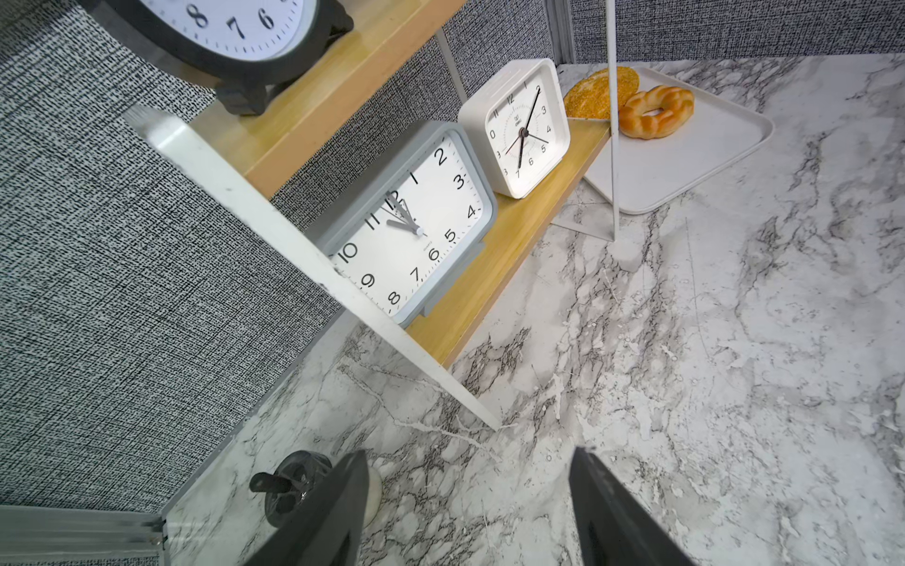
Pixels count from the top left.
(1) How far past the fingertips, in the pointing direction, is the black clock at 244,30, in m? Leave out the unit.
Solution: 0.13
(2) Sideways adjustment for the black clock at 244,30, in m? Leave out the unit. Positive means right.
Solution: -0.11
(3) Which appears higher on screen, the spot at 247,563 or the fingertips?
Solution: the fingertips
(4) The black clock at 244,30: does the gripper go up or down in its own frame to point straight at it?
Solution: up
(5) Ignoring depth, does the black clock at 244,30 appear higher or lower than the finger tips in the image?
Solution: higher
